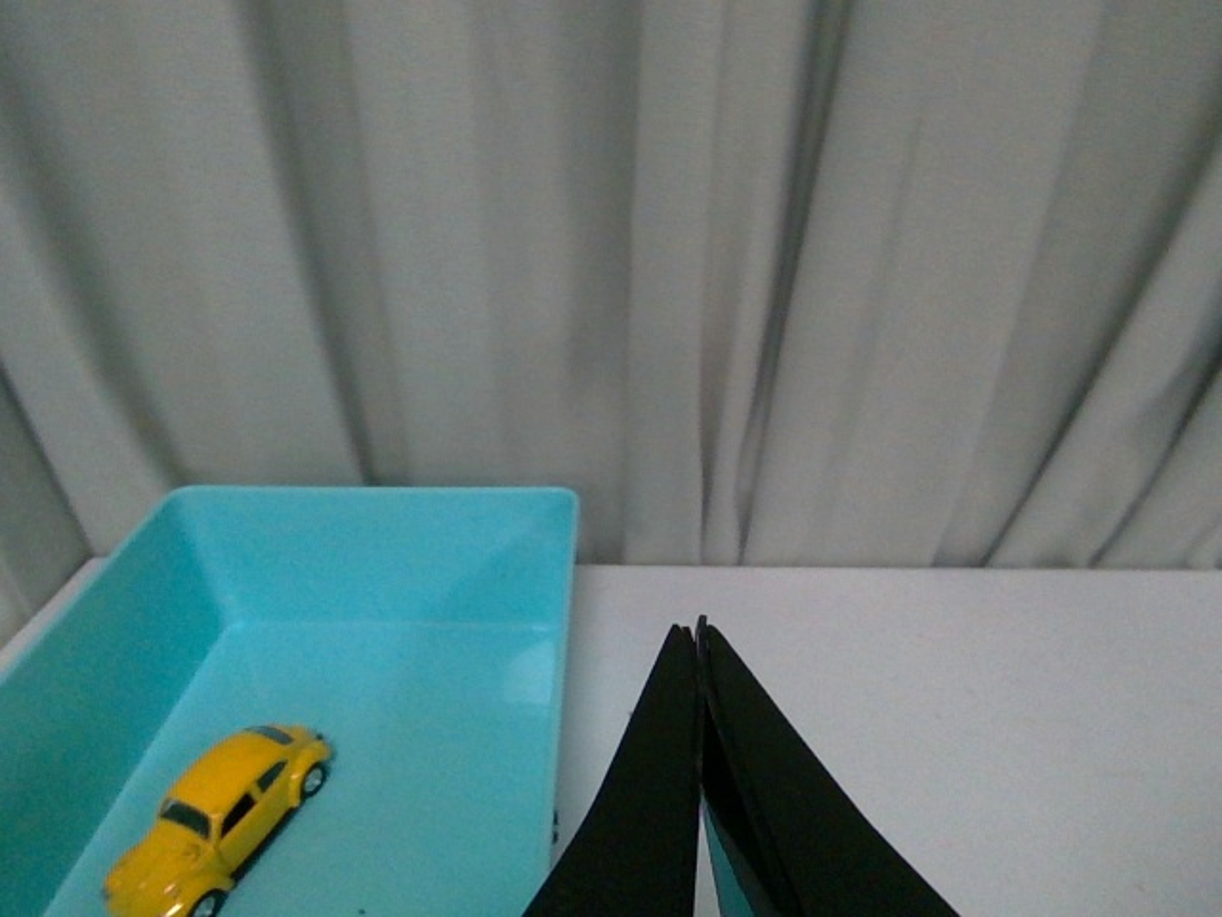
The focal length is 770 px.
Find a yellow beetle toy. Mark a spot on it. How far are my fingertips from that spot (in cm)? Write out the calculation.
Where the fingertips would meet: at (677, 630), depth ~ 10.2 cm
Yellow beetle toy: at (216, 816), depth ~ 33.4 cm
Ahead = object depth - fingertip depth = 33.4 - 10.2 = 23.2 cm
Right of the fingertips ~ -18.3 cm
Down from the fingertips ~ 13.2 cm
Straight-line distance = sqrt(ahead**2 + right**2 + down**2) = sqrt(23.2**2 + (-18.3)**2 + 13.2**2) = 32.4 cm
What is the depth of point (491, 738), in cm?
41.9
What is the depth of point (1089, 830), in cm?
38.5
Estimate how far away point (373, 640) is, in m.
0.481
